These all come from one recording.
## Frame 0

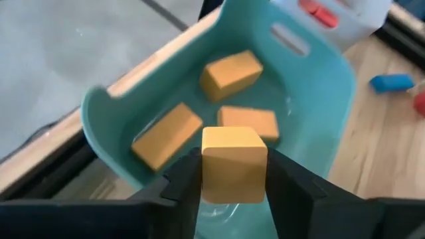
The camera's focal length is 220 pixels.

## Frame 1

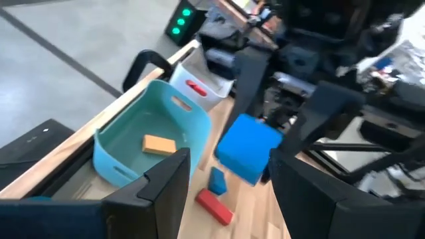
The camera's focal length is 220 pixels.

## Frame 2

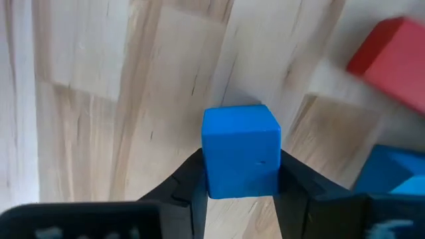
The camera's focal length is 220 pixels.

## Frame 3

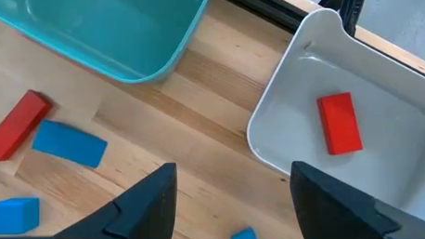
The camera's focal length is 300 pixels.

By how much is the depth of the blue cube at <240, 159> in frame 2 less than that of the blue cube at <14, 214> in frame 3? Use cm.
20.0 cm

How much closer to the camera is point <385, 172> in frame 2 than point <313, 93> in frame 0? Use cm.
12.9 cm

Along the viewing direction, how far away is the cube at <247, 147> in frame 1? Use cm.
roughly 14.2 cm

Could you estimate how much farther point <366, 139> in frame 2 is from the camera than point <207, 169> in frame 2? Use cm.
roughly 2.7 cm

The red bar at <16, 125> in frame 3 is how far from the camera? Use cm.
roughly 30.1 cm

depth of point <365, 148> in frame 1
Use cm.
roughly 68.2 cm

